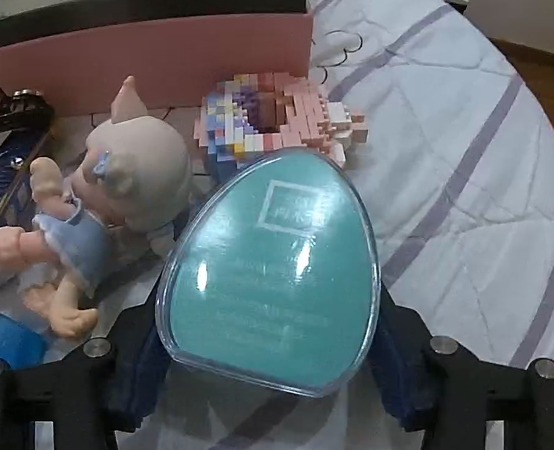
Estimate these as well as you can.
What's the distance from my viewpoint to pixel x=305, y=325? [cm] Tell me briefly. Answer: That's 8.7 centimetres.
What's the distance from my viewpoint to pixel x=284, y=435? [cm] Tell me briefly. Answer: That's 9.6 centimetres.
What's the distance from my viewpoint to pixel x=230, y=391? [cm] Tell me briefly. Answer: That's 10.2 centimetres.
What's the distance from my viewpoint to pixel x=44, y=176? [cm] Tell me briefly. Answer: That's 9.7 centimetres.
What's the distance from my viewpoint to pixel x=508, y=328? [cm] Tell me briefly. Answer: That's 11.1 centimetres.
What's the distance from my viewpoint to pixel x=484, y=212? [cm] Tell me briefly. Answer: That's 13.4 centimetres.
Please report the distance between the lens and pixel x=464, y=225. [cm] Tell me briefly. Answer: Maybe 13.1 centimetres.
Can you measure pixel x=484, y=212 to pixel x=284, y=435? [cm] Tell me briefly. Answer: Approximately 10.9 centimetres.
